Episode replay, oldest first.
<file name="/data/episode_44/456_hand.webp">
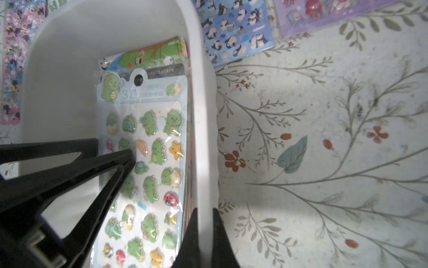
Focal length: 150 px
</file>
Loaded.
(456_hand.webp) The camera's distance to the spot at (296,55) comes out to 13 cm.
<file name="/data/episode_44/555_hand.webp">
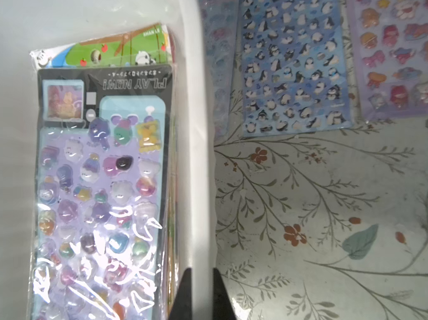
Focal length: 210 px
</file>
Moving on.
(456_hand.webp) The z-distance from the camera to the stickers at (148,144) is 11 cm.
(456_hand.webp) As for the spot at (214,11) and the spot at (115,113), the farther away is the spot at (214,11).
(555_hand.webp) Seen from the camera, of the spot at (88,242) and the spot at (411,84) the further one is the spot at (411,84).
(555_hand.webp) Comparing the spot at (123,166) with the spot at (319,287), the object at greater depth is the spot at (319,287).
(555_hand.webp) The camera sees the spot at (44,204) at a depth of 12 cm.
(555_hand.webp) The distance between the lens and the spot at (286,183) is 20 cm.
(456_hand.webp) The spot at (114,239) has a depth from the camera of 12 cm.
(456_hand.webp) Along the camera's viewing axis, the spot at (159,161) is 11 cm out.
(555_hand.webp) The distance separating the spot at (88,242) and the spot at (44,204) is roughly 4 cm.
